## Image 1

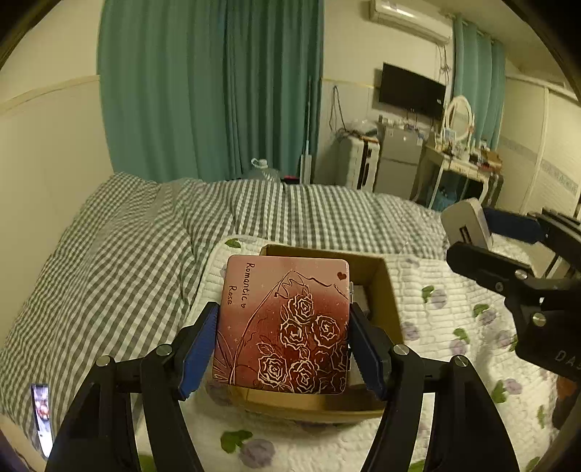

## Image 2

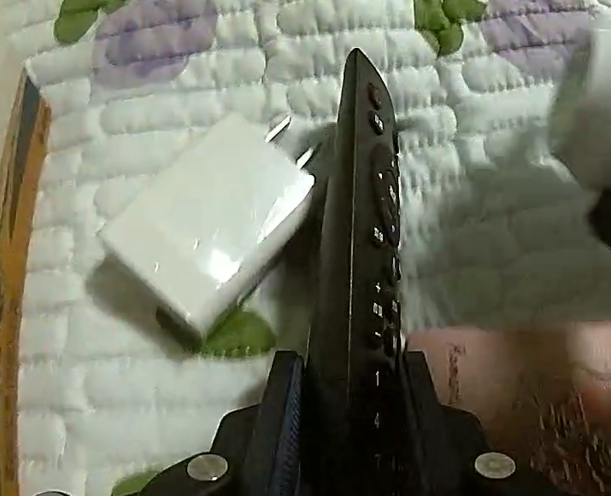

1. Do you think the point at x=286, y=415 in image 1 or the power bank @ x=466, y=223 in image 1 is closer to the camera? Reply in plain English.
The power bank @ x=466, y=223 in image 1, it seems.
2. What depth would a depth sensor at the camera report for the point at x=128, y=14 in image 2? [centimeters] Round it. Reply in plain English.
Around 18 cm.
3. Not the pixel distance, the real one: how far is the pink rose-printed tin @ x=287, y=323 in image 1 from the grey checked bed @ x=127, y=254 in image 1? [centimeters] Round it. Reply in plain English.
It's about 39 cm.
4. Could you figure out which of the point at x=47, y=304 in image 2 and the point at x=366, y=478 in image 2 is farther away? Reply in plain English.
It would be the point at x=47, y=304 in image 2.
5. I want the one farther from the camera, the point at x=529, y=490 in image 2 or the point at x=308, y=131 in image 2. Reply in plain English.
My answer is the point at x=308, y=131 in image 2.
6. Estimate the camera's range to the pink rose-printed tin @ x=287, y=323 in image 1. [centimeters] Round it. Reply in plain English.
Depth: 10 cm.
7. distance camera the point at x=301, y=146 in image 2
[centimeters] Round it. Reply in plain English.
Roughly 16 cm from the viewpoint.
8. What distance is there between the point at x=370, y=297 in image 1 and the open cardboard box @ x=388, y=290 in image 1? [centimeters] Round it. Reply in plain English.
6 cm
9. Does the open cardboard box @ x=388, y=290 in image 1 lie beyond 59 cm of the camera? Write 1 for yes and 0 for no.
0
